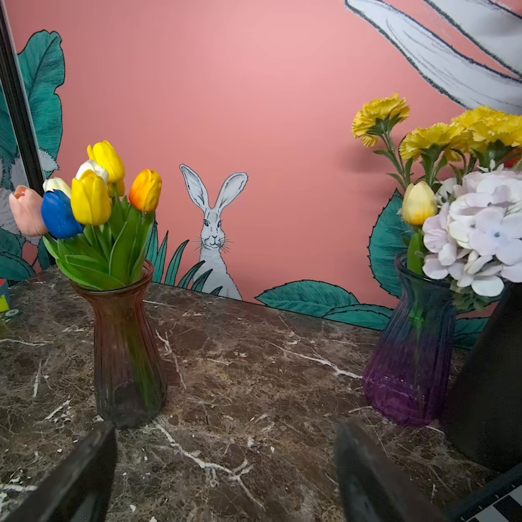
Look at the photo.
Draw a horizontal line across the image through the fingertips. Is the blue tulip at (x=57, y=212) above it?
yes

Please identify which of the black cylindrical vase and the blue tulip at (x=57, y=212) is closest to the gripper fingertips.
the blue tulip

